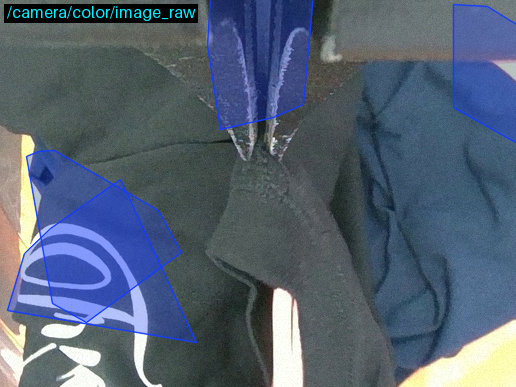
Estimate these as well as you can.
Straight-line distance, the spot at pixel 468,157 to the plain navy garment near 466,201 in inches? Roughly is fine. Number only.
1
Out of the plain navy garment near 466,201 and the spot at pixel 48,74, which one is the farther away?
plain navy garment near 466,201
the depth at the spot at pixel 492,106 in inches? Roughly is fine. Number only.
12
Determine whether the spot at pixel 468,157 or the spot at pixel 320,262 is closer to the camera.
spot at pixel 320,262
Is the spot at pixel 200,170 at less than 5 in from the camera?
No.
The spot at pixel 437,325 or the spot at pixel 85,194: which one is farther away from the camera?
spot at pixel 437,325
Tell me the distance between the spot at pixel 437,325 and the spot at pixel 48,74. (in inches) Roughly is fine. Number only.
9
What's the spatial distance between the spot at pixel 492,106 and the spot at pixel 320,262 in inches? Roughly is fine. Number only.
8
